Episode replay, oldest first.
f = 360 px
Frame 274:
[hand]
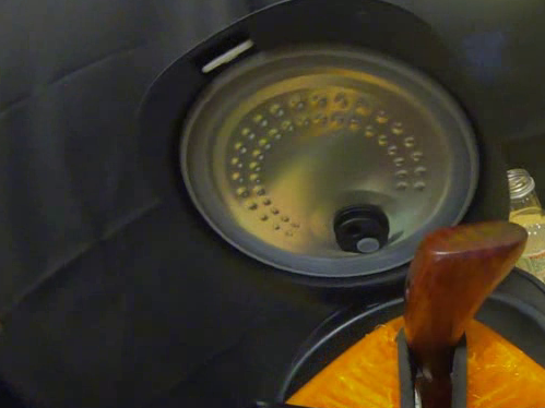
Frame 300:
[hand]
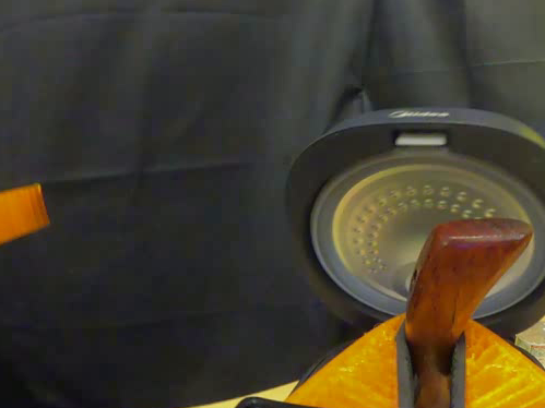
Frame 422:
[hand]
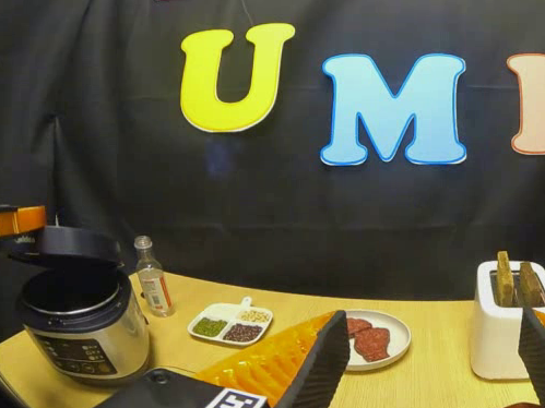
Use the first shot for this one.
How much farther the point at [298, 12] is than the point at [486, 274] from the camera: 65 millimetres.
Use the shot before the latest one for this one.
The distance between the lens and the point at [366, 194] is 261 millimetres.
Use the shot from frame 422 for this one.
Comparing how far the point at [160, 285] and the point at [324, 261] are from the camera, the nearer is the point at [160, 285].
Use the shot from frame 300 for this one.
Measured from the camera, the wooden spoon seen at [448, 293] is 88 millimetres away.
